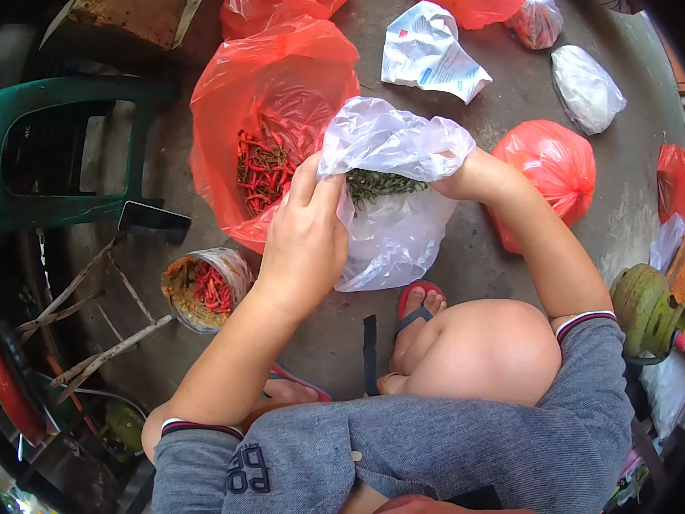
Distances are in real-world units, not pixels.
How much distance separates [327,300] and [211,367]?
1.183 feet

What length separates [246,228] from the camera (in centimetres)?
28.6

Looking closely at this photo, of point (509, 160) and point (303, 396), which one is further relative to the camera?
point (303, 396)

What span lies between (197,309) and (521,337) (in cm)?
48.3

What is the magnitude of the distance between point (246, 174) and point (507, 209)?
45.0 cm

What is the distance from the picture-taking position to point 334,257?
0.215m

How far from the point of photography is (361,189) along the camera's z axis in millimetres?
415

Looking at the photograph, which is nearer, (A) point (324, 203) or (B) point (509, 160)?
(A) point (324, 203)

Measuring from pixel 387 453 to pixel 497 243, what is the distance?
48.3 centimetres

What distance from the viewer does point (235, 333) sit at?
0.686 ft

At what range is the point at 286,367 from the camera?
2.015 ft

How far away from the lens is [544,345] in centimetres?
16.7

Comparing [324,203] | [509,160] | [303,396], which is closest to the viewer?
[324,203]

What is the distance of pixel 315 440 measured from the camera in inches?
6.58

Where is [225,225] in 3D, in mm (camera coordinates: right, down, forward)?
(-135, -37, 285)

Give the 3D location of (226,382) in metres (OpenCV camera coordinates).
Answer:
(-0.103, 0.112, 0.200)

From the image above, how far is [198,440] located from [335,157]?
282mm

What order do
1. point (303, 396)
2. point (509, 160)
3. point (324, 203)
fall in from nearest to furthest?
point (324, 203)
point (509, 160)
point (303, 396)

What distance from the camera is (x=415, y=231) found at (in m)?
0.300

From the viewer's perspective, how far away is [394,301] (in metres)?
0.534

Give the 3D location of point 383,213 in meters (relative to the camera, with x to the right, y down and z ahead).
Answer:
(0.062, -0.065, 0.394)

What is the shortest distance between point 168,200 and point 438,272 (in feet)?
2.042
